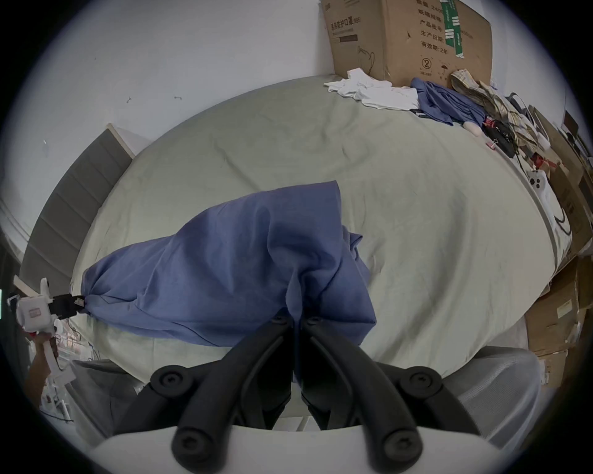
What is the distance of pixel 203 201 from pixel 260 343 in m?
0.25

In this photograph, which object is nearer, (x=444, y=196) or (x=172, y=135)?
(x=444, y=196)

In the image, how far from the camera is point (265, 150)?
29.1 cm

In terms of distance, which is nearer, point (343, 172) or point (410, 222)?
point (410, 222)

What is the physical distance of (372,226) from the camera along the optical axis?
174 millimetres

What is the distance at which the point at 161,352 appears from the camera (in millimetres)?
150

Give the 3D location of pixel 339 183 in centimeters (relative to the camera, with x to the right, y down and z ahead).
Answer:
(5.5, -6.9, 21.2)

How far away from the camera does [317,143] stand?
270mm

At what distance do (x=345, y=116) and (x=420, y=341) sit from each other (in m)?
0.41

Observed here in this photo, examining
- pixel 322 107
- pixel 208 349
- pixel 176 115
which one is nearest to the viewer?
pixel 208 349

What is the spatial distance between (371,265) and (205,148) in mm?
454

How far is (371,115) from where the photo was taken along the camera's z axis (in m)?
0.30

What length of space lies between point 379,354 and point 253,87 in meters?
1.18

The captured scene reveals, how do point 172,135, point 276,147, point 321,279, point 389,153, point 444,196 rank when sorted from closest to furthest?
point 321,279
point 444,196
point 389,153
point 276,147
point 172,135

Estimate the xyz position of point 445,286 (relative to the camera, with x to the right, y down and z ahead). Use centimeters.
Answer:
(14.1, 4.6, 12.3)

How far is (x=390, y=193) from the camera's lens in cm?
19.0

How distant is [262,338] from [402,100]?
53.0 cm

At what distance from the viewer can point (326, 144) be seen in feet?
0.86

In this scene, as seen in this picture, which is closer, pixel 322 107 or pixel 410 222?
pixel 410 222

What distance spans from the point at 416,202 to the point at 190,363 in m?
0.32

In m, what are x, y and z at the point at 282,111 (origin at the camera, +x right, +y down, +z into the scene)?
(-0.037, -0.342, 0.396)

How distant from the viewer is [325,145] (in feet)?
0.86

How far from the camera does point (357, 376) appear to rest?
4.7 centimetres
